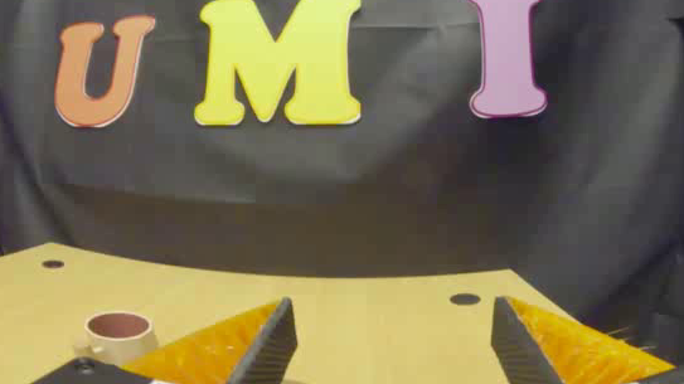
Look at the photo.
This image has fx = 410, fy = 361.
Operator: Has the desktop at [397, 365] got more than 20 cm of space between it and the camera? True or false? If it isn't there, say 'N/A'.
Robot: True
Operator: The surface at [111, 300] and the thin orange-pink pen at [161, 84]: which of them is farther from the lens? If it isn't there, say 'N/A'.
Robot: N/A
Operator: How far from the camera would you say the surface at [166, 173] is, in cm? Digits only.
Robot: 81.0
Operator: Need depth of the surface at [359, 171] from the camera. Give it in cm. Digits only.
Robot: 75.1
